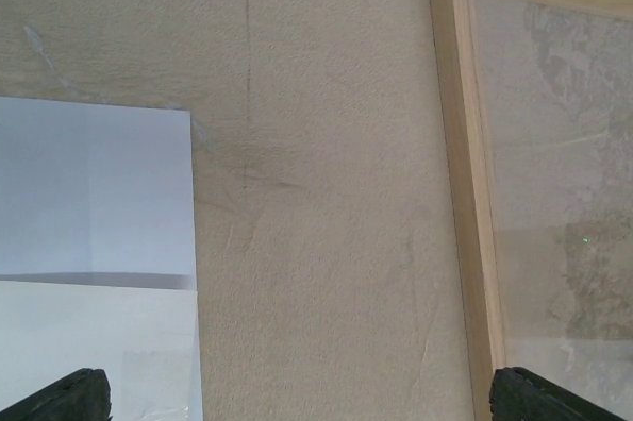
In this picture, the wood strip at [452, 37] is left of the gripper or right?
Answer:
That's right.
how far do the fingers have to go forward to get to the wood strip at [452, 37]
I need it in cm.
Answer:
About 17.5 centimeters, forward only.
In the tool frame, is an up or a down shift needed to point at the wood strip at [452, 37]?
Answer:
The gripper should go up.
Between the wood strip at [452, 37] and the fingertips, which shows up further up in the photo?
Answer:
The wood strip at [452, 37] is further up in the photo.
